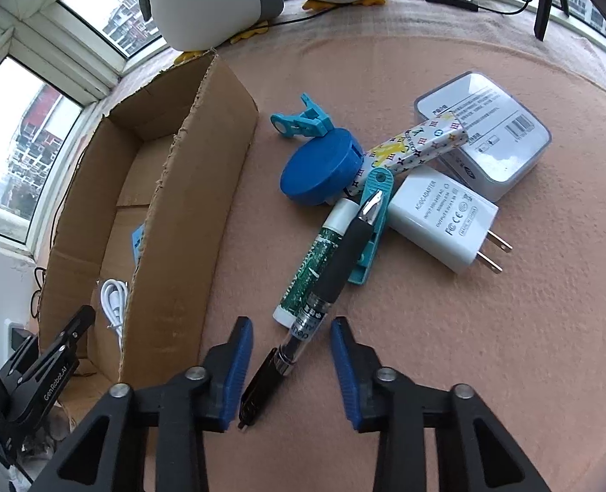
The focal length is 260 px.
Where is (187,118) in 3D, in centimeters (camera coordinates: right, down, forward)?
(-5.7, -6.5, 11.2)

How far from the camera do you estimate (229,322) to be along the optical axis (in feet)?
0.481

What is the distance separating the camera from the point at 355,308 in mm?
127

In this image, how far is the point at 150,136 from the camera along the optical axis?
0.226m

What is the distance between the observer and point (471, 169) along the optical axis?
0.355ft

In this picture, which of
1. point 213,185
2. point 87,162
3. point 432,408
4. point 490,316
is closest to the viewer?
point 432,408

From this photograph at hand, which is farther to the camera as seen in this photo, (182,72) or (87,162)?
(87,162)

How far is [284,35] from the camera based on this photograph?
22.9 cm

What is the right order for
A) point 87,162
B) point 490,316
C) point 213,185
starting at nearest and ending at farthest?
point 490,316 → point 213,185 → point 87,162

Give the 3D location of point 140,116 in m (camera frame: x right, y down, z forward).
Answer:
(-0.156, -0.129, 0.198)

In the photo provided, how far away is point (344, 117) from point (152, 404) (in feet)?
0.613

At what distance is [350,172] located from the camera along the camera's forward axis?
0.122 meters

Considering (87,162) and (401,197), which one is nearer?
(401,197)

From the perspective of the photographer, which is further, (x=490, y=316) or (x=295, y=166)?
(x=295, y=166)

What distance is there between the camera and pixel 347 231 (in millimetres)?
113

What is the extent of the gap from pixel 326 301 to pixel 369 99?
0.142 meters

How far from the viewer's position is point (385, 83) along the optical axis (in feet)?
0.531

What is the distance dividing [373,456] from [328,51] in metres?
0.301

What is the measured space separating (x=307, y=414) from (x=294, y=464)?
0.036 meters

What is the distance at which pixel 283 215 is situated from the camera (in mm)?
155

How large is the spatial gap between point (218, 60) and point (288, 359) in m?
0.176

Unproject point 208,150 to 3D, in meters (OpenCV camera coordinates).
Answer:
(-0.051, -0.053, 0.131)

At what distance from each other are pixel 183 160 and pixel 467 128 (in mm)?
145
